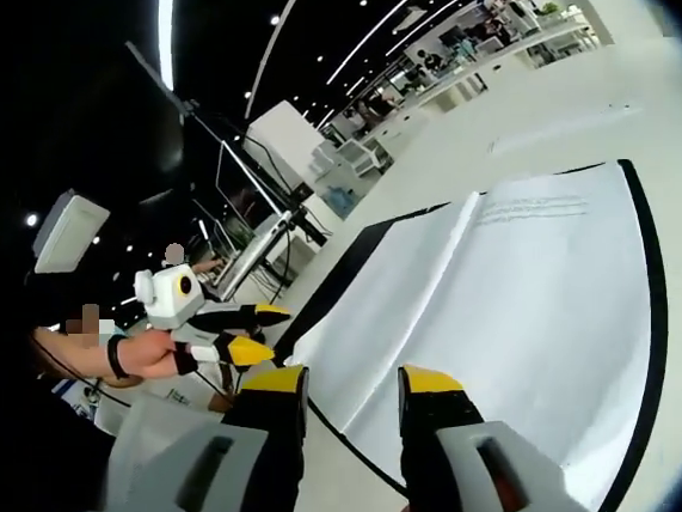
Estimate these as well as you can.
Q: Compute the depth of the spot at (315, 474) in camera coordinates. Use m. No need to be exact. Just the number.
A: 0.15
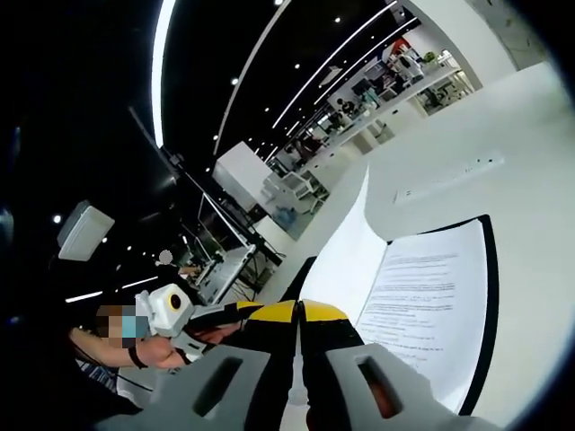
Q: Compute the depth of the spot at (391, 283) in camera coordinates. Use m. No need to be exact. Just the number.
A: 0.24
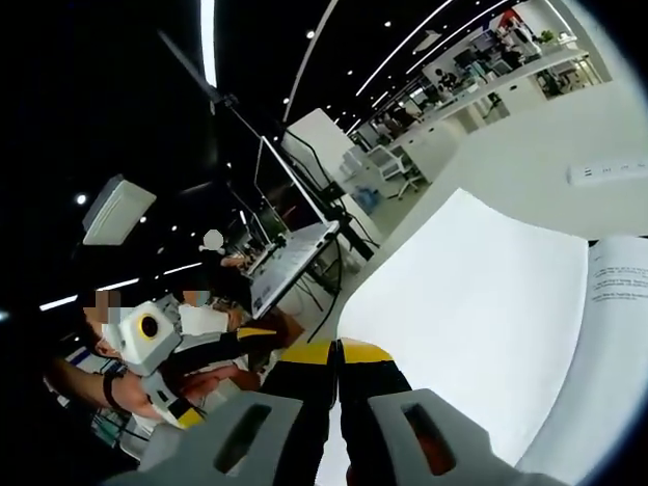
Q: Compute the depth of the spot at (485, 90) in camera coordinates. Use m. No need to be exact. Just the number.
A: 1.42
